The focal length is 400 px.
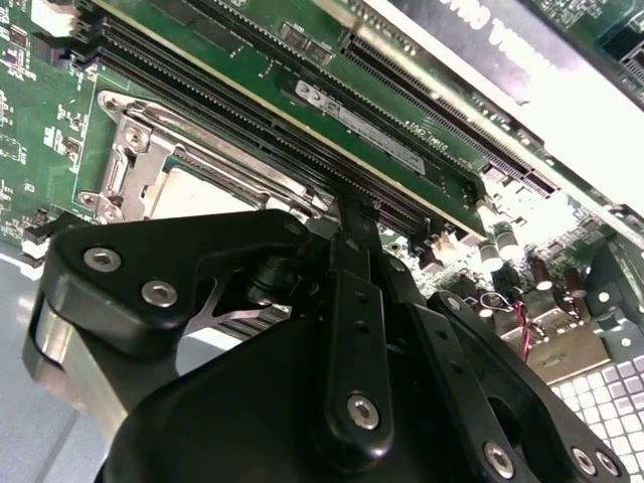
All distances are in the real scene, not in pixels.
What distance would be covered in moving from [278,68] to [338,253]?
0.06 metres

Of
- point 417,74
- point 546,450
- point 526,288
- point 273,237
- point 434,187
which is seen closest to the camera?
point 417,74

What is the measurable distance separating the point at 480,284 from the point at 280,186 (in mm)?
104

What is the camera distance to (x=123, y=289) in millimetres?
68

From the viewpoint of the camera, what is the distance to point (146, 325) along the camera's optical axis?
0.217 feet

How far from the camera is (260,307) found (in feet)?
0.35

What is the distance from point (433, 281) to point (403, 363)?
0.351 feet

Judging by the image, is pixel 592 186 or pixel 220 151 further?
pixel 220 151

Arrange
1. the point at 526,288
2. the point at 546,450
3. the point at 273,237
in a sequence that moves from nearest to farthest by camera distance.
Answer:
the point at 546,450, the point at 273,237, the point at 526,288

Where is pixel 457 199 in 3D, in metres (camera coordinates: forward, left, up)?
(0.130, -0.045, 0.013)

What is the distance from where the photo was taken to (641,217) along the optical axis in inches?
2.75

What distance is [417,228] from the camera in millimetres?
162

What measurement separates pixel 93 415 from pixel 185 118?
0.347 feet

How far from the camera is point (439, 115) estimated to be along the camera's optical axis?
0.12 metres

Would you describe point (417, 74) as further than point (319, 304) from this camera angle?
No

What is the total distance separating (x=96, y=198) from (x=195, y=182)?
5.6 cm

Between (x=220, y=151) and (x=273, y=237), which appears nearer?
(x=273, y=237)

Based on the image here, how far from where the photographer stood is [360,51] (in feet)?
0.37

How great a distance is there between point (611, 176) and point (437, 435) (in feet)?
0.17

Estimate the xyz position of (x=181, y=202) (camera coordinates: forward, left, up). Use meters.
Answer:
(0.163, 0.057, 0.015)

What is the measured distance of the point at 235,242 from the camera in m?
0.10

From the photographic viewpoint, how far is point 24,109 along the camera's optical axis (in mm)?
150

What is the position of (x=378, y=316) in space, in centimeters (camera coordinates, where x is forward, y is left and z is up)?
(8.9, -1.3, -1.7)
